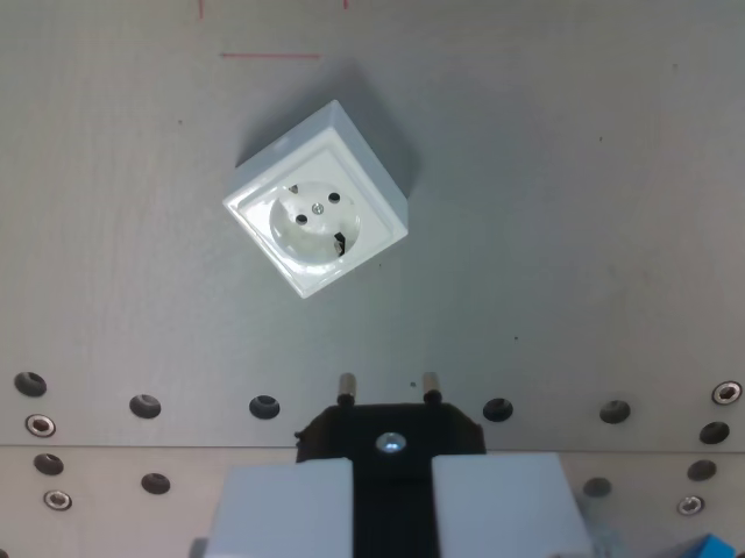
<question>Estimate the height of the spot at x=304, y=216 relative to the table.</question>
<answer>3cm</answer>
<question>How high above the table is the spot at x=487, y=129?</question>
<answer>0cm</answer>
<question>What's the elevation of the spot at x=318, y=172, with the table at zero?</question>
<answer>5cm</answer>
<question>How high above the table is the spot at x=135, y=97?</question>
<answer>0cm</answer>
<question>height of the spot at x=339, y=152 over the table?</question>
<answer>5cm</answer>
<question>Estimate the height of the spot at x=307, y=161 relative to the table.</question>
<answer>5cm</answer>
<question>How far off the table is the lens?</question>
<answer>34cm</answer>
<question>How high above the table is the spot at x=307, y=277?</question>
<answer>5cm</answer>
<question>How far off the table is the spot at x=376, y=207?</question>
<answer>5cm</answer>
